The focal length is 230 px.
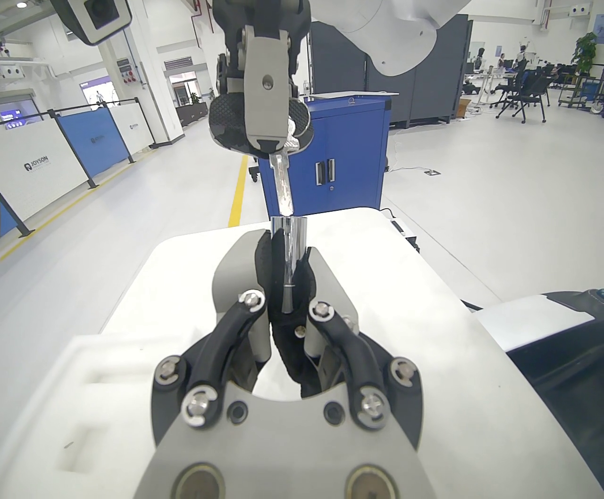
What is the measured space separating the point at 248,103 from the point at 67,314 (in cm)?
183.1

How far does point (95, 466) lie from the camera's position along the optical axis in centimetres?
20.1

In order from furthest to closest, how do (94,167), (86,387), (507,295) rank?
(94,167), (507,295), (86,387)

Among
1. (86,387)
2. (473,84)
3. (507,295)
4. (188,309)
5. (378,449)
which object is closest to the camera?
(378,449)

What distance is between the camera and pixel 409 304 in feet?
1.150

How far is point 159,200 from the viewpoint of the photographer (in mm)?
2647

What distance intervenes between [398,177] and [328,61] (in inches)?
98.22

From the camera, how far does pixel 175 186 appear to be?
2968mm

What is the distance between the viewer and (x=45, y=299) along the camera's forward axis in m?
1.431

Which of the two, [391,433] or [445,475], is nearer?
[391,433]

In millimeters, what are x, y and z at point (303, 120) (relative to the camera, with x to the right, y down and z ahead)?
(9, -78, 131)

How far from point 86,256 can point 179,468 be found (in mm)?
2446

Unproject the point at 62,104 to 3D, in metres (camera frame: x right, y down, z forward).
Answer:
(-4.891, -3.220, 4.385)

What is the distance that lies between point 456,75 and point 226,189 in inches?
169.35

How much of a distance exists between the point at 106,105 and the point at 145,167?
1411 millimetres

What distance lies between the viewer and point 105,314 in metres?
1.258

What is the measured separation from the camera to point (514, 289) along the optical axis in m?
1.101

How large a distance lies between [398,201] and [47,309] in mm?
2745

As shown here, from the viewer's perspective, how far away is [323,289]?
0.098 metres

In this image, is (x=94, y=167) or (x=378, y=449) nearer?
(x=378, y=449)

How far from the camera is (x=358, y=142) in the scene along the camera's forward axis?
1.049m

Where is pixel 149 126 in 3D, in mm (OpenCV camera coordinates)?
(-3391, -3089, 5322)

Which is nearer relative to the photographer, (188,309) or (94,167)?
(188,309)
